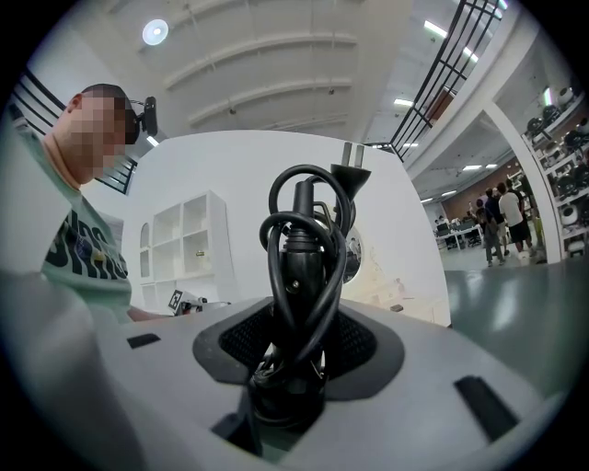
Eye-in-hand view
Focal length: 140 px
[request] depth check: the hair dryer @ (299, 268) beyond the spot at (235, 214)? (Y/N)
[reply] N
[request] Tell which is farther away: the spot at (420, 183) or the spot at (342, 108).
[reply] the spot at (342, 108)
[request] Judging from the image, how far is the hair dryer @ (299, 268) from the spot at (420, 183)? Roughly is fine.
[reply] roughly 4.4m
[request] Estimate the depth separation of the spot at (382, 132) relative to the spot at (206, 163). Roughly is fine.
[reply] roughly 2.5m
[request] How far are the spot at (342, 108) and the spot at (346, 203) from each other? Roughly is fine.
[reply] roughly 5.4m
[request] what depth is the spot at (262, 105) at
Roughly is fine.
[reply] roughly 3.2m
